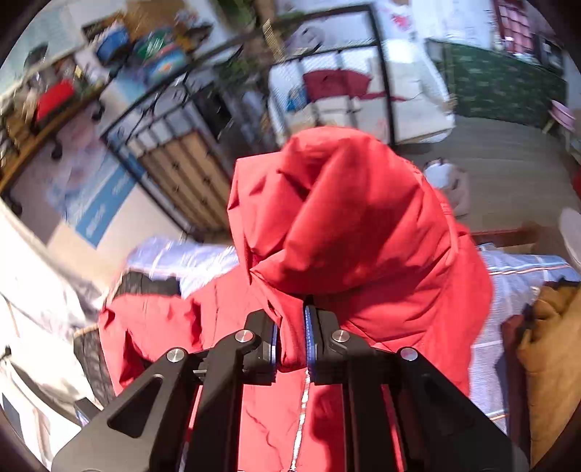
What's the distance to the point at (350, 167) from the camera position in millimetres? Answer in JSON.

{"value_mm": 87}

Would you say the point at (420, 257) lies more than 200 mm from where the camera is? Answer in JSON.

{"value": false}

how far the point at (387, 212) from the point at (420, 257)
I need it in millimetres. Answer in JSON.

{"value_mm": 38}

Find the distance between the point at (387, 212) and the camera. I need it in millimetres. Answer in JSON.

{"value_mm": 99}

